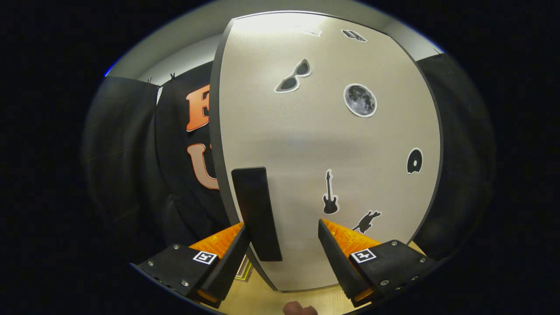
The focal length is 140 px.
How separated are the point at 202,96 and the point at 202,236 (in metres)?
1.00

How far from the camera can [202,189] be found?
0.68 metres

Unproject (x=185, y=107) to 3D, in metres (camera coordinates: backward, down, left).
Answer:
(-0.638, -0.376, 0.586)

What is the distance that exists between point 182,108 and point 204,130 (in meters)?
0.27

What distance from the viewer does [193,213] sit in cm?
70.7

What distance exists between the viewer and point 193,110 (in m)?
0.63

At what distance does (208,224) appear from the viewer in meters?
0.71

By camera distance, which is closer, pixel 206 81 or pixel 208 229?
pixel 206 81

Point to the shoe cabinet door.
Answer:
[315, 144]

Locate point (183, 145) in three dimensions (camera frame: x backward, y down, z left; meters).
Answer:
(-0.661, -0.116, 0.570)

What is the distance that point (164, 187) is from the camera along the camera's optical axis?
65.0 centimetres

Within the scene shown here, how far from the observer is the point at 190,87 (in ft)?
2.04

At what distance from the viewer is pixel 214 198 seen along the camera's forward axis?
68.2 cm

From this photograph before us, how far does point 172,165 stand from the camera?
2.230ft

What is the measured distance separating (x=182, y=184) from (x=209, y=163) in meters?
0.28
